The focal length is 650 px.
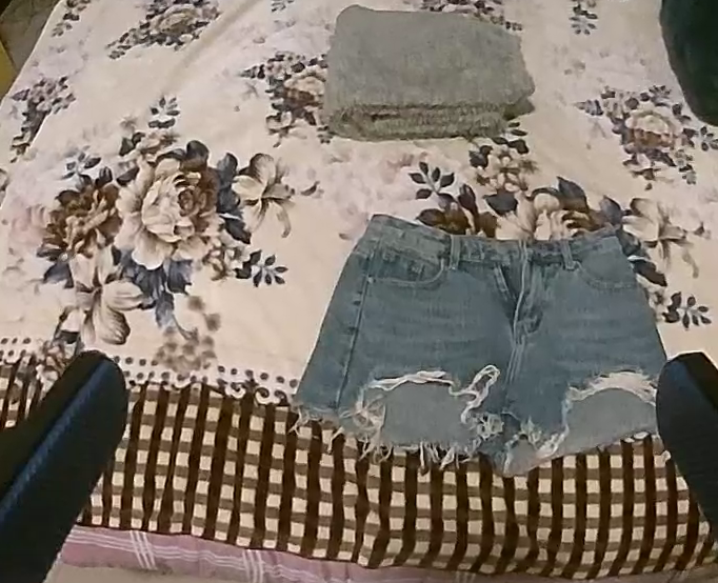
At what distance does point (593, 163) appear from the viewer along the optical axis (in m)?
0.941

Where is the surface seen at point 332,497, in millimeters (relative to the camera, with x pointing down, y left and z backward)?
(240, 32, -723)

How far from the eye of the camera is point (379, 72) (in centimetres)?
94.9

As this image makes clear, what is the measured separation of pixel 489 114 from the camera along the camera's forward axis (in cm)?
93.4

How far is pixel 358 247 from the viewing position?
880mm

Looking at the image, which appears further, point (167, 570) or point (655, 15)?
point (655, 15)

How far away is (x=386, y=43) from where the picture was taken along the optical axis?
98.2cm

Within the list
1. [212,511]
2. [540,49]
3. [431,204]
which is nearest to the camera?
[212,511]

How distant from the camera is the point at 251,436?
76.2 centimetres

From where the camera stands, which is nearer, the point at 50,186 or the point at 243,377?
the point at 243,377

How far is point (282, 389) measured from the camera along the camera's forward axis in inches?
30.99

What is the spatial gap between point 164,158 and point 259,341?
14.26 inches

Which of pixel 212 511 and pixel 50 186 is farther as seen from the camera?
pixel 50 186

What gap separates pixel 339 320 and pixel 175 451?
10.56 inches

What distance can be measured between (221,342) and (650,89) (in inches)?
32.37

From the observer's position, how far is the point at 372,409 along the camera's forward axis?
0.763m

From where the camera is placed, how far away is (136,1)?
120.8 centimetres

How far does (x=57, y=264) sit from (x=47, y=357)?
15.2 cm

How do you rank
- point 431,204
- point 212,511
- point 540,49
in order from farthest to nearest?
1. point 540,49
2. point 431,204
3. point 212,511

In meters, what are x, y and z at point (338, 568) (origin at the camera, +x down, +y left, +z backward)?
(0.331, 0.026, -0.715)

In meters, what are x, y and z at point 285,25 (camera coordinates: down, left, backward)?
(-0.489, 0.141, -1.122)

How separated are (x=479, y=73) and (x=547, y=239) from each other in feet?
0.921

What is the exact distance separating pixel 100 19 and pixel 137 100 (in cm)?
31.5
